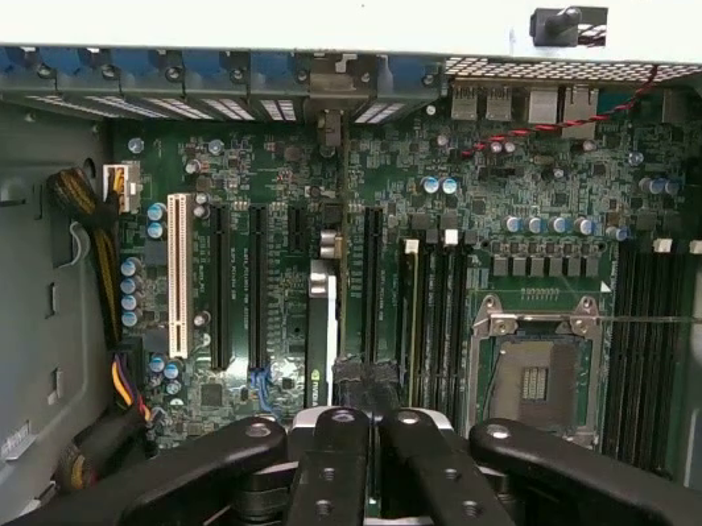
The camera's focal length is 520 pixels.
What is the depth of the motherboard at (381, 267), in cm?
28.4
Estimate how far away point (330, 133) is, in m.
0.207
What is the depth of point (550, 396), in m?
0.296
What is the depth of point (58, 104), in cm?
19.9
